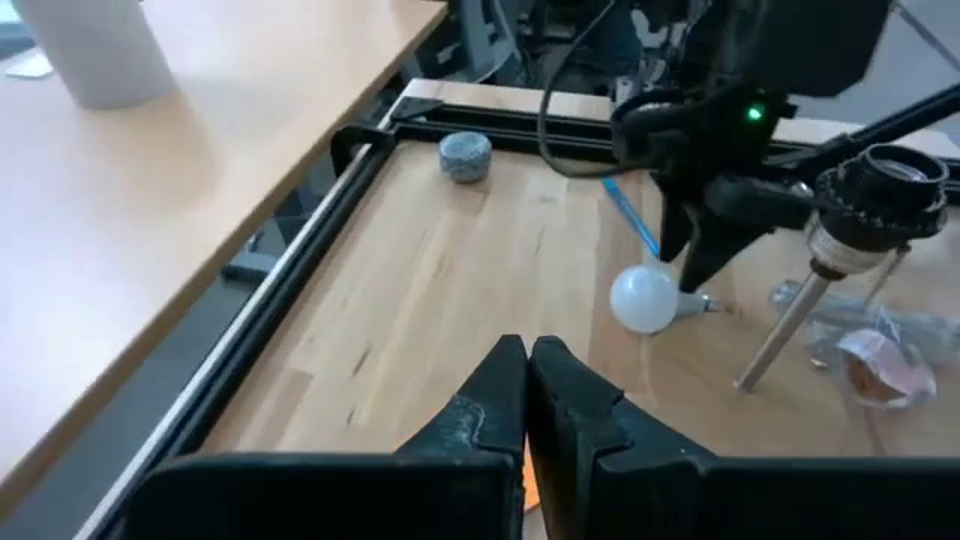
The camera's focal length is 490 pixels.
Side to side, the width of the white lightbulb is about 59 mm.
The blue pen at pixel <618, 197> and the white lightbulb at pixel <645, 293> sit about 181 mm from each other.
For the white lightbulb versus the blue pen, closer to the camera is the white lightbulb.
